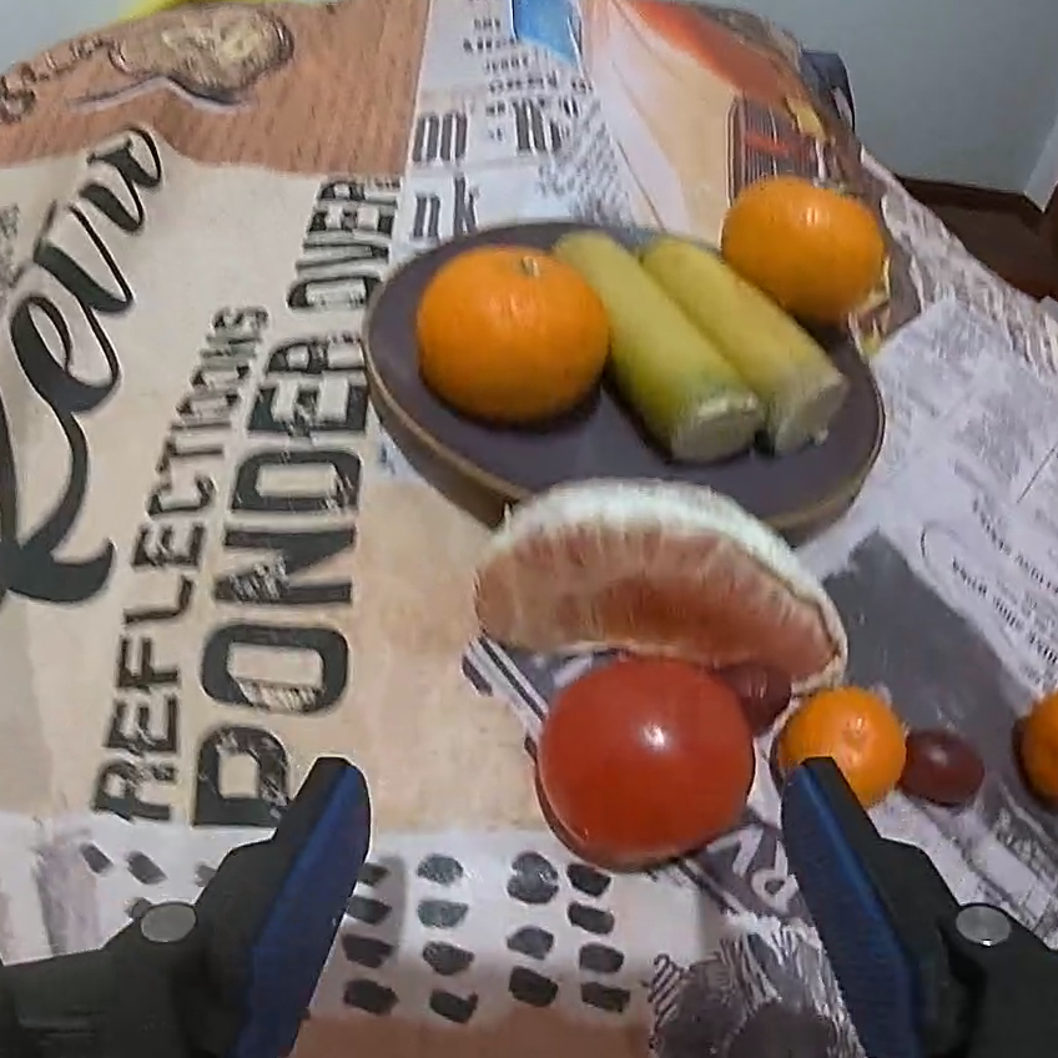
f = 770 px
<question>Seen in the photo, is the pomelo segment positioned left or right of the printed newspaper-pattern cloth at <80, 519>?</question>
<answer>right</answer>
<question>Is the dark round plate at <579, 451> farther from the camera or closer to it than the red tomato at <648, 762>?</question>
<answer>farther</answer>
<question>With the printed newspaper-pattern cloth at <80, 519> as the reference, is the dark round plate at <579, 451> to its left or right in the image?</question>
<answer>right</answer>
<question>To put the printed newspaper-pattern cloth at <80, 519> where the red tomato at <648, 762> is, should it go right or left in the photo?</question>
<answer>right</answer>
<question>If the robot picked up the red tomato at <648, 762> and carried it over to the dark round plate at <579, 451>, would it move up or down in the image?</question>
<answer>up</answer>
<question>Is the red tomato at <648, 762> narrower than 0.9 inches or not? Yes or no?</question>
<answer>No.</answer>
